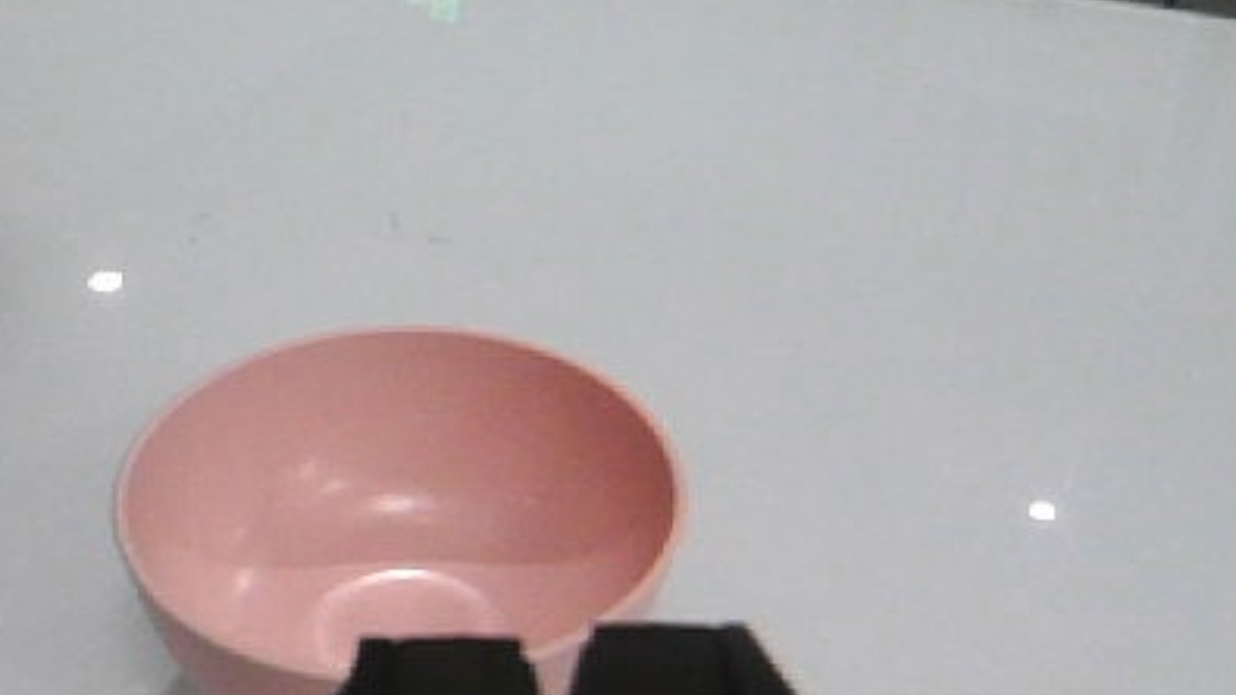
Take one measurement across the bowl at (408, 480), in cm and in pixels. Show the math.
Physical size ~ 12.9 cm
Edges: (132, 569), (680, 489)
Apparent size = sqrt((680 - 132)**2 + (569 - 489)**2) = 554 px
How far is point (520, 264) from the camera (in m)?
0.570
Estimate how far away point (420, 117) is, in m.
0.674
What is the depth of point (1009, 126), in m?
0.688
